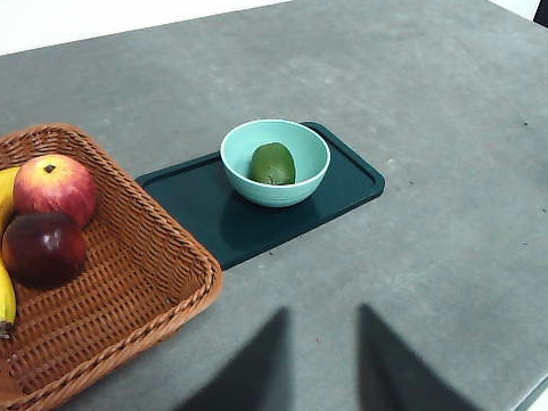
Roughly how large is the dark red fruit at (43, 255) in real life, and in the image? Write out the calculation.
Real size ≈ 6.6 cm
Endpoints: (43, 213), (43, 288)
Apparent size = 288 - 213 = 75 px
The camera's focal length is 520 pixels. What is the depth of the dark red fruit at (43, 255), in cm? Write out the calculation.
Distance from the camera = focal length · real size / apparent size = 520 · 6.6 / 75 = 45.8 cm
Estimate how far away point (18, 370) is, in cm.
39.8
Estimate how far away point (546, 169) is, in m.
0.705
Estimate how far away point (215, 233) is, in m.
0.539
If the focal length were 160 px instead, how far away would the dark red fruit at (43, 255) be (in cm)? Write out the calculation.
Distance from the camera = focal length · real size / apparent size = 160 · 6.6 / 75 = 14.1 cm
